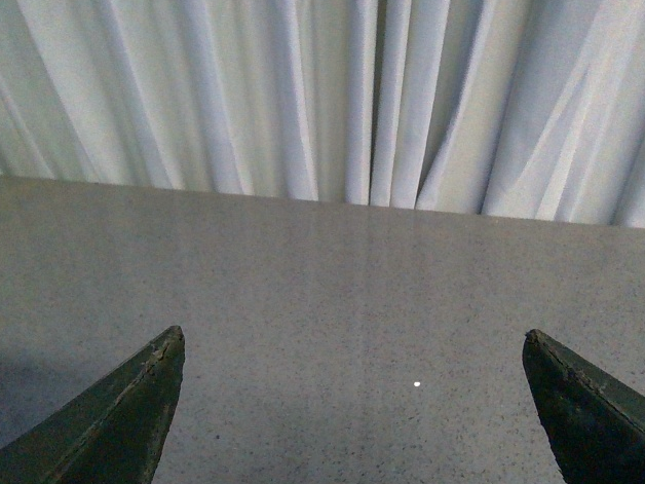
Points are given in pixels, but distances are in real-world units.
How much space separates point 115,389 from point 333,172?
62.6 centimetres

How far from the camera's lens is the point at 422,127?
573 millimetres

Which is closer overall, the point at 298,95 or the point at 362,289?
the point at 362,289

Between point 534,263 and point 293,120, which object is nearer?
point 534,263

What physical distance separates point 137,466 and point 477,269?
49.9 cm

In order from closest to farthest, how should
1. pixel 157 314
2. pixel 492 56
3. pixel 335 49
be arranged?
pixel 157 314
pixel 492 56
pixel 335 49

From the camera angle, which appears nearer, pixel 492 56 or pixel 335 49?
pixel 492 56

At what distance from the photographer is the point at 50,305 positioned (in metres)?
0.471

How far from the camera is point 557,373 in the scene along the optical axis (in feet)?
0.279

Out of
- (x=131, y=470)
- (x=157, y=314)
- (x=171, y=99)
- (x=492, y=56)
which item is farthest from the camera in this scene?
(x=171, y=99)

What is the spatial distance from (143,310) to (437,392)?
1.071ft

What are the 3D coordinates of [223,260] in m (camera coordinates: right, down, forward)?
(-0.133, 0.025, 0.547)

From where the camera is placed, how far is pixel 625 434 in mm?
69

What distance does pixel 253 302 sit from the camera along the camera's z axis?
1.542 ft

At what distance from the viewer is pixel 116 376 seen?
7.8 centimetres

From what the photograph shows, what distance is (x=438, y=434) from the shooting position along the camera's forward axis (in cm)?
32.2

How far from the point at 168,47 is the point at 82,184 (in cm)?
33.9

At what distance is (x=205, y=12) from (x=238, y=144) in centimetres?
19.6

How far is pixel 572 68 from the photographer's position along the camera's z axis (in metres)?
0.478

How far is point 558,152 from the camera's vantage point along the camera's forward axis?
542 mm

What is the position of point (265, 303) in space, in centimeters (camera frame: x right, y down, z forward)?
(-6.5, 7.1, 46.8)

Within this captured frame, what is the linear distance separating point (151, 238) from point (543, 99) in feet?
1.853

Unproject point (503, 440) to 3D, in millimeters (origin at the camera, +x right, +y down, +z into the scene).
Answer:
(142, 155, 316)
